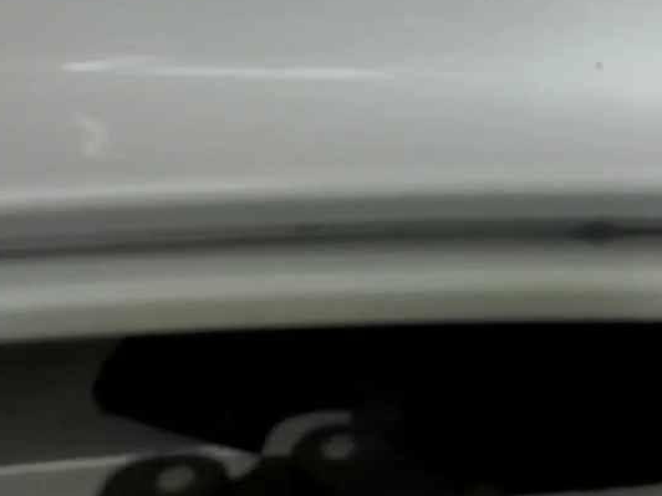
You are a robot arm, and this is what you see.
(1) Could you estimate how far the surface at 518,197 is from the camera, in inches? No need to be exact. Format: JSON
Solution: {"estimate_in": 5}
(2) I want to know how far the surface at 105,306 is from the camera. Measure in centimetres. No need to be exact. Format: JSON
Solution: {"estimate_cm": 14}
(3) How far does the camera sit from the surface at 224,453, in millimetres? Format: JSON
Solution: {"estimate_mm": 181}
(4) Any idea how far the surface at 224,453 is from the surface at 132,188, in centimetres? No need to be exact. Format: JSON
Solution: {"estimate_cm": 7}
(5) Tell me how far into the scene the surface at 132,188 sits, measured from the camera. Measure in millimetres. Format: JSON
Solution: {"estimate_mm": 131}
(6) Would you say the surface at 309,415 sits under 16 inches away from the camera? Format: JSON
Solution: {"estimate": true}
